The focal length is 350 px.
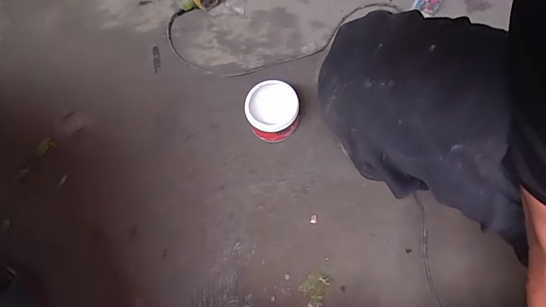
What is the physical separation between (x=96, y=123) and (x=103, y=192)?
0.163m

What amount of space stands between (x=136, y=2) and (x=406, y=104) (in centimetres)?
86.6

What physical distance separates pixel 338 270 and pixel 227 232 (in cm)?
22.6

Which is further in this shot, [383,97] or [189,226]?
[189,226]

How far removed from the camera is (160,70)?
0.832 metres

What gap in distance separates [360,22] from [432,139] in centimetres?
12.4

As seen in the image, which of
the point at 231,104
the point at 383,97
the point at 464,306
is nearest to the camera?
the point at 383,97

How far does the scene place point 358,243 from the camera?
0.671 metres

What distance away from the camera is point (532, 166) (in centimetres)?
27.9

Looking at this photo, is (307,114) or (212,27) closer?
(307,114)

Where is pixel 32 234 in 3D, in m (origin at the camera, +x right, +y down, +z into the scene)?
(-0.460, 0.155, 0.661)

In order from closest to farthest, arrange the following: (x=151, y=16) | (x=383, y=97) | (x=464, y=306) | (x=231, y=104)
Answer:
(x=383, y=97) → (x=464, y=306) → (x=231, y=104) → (x=151, y=16)

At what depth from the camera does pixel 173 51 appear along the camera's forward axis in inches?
33.37

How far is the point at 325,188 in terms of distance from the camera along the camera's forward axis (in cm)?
70.2

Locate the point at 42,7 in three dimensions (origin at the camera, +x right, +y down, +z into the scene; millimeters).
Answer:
(-624, -396, 937)

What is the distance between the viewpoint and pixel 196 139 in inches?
30.50

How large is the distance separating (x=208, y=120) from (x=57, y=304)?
17.72 inches

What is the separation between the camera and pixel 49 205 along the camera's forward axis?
2.333 feet

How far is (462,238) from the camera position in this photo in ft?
2.177

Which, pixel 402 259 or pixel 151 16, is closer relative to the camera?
pixel 402 259

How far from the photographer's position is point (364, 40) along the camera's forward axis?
28.6 cm

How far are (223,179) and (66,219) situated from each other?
326mm

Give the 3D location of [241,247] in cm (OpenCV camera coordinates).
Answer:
(-6.2, 18.6, 68.1)
